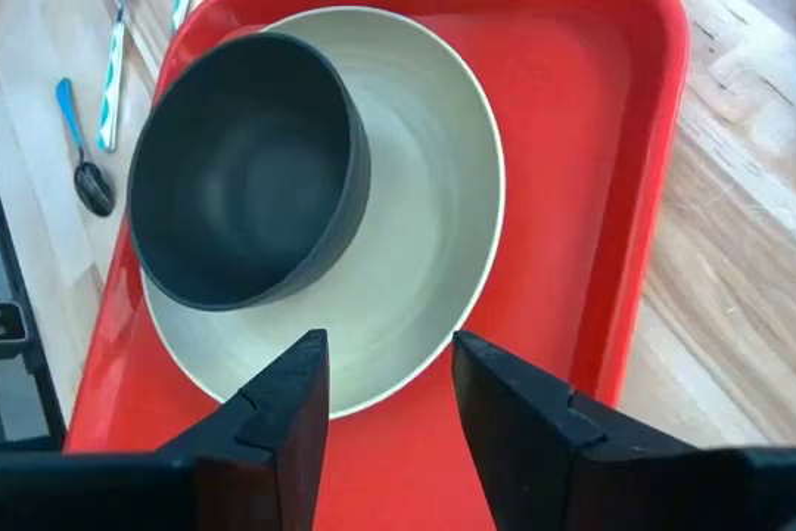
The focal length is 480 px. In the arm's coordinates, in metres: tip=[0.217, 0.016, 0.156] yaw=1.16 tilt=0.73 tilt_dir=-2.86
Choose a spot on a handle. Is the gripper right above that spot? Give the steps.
Handle: at (112, 81)
Where the gripper would land: (529, 353)
Offset right in the image ≈ -0.336 m
Offset up in the image ≈ 0.238 m
Image right, in the arm's axes = (cos(yaw), sin(yaw)) = (cos(1.16), sin(1.16)) = (0.399, 0.917)
Image up, in the arm's axes = (-sin(yaw), cos(yaw)) = (-0.917, 0.399)
Move = offset right × image right + offset up × image up = -0.336 × (0.399, 0.917) + 0.238 × (-0.917, 0.399) = (-0.352, -0.213) m
New position = tip + move = (0.217, 0.016) + (-0.352, -0.213) = (-0.135, -0.197) m
Distance to move = √((-0.352)² + (-0.213)²) = 0.411 m
Lined up (within 0.02 m)? 0.411 ≥ 0.02, so no
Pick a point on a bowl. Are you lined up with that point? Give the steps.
Bowl: at (249, 191)
Where the gripper would land: (529, 353)
Offset right in the image ≈ -0.163 m
Offset up in the image ≈ 0.104 m
Image right, in the arm's axes = (cos(yaw), sin(yaw)) = (cos(1.16), sin(1.16)) = (0.399, 0.917)
Image up, in the arm's axes = (-sin(yaw), cos(yaw)) = (-0.917, 0.399)
Move = offset right × image right + offset up × image up = -0.163 × (0.399, 0.917) + 0.104 × (-0.917, 0.399) = (-0.160, -0.108) m
New position = tip + move = (0.217, 0.016) + (-0.160, -0.108) = (0.057, -0.092) m
Distance to move = √((-0.160)² + (-0.108)²) = 0.193 m
Lined up (within 0.02 m)? 0.193 ≥ 0.02, so no
